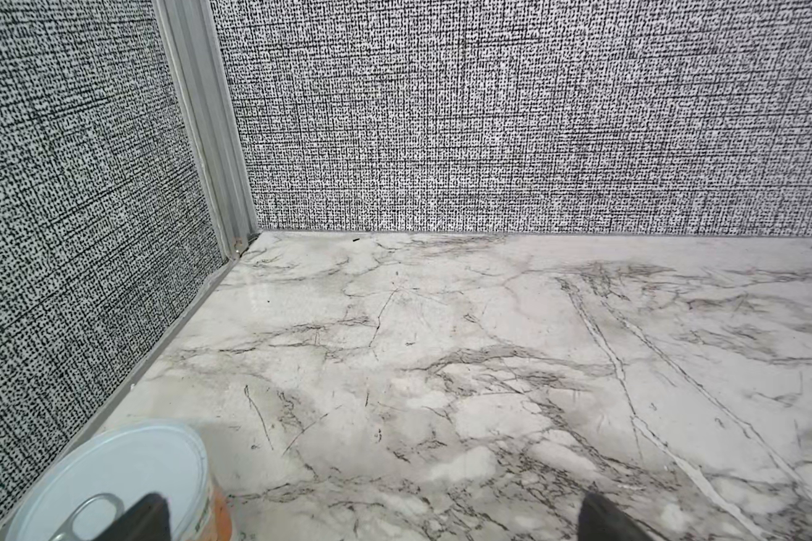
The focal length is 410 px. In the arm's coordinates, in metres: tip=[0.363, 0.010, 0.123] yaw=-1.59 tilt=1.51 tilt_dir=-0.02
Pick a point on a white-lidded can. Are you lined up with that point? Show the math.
White-lidded can: pixel (147, 457)
Where the gripper would land if it went straight down: below the image
Error right in the image ~ -0.099 m
Error up in the image ~ 0.064 m
Image right, in the arm's axes = (cos(yaw), sin(yaw)) = (cos(-1.59), sin(-1.59)) = (-0.019, -1.000)
Image up, in the arm's axes = (-sin(yaw), cos(yaw)) = (1.000, -0.019)
Move = error right * image right + error up * image up = -0.099 * (-0.019, -1.000) + 0.064 * (1.000, -0.019) = (0.066, 0.098) m
Target = tip + move = (0.363, 0.010) + (0.066, 0.098) = (0.429, 0.108) m
Distance to move = sqrt(0.066**2 + 0.098**2) = 0.118 m
Lined up (within 0.02 m)? 0.118 >= 0.02, so no
